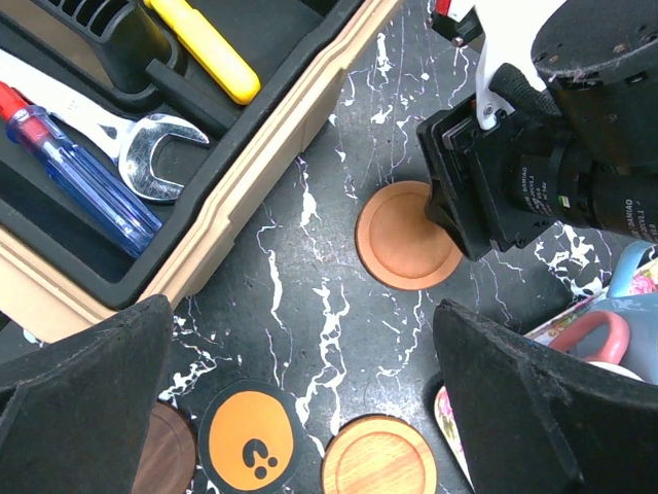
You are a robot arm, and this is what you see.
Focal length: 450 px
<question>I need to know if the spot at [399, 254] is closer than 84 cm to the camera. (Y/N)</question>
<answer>Y.</answer>
